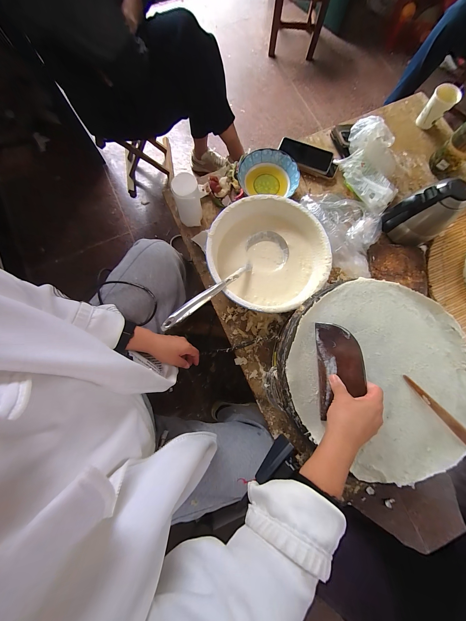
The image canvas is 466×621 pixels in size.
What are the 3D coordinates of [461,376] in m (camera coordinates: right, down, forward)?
(0.438, 0.126, 0.416)

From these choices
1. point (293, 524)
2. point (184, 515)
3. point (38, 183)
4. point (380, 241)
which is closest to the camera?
point (293, 524)

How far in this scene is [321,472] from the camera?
277 millimetres

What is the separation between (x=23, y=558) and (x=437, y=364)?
23.63 inches

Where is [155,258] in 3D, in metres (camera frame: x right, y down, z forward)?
(-0.171, -0.114, 0.479)

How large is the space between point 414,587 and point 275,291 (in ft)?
2.132

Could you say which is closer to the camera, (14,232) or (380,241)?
(380,241)

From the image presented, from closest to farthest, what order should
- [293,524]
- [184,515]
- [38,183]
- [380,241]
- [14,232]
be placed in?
[293,524] < [184,515] < [380,241] < [14,232] < [38,183]

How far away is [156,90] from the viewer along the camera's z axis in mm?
707

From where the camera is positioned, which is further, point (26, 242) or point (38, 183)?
point (38, 183)

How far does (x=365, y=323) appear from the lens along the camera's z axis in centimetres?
43.0

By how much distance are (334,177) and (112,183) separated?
109.9cm

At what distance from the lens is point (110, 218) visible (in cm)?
113.9

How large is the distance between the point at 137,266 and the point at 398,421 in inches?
23.35

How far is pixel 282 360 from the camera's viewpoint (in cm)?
42.4

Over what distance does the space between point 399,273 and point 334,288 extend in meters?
0.287

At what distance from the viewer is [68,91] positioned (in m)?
0.719

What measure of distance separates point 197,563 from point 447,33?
179.7cm

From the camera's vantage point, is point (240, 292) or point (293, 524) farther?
point (240, 292)

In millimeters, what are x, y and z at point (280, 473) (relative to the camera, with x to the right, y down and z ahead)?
(63, 216, 287)

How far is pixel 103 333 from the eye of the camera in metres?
0.379

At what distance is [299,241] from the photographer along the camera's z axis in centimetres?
56.0

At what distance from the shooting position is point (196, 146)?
1033 mm
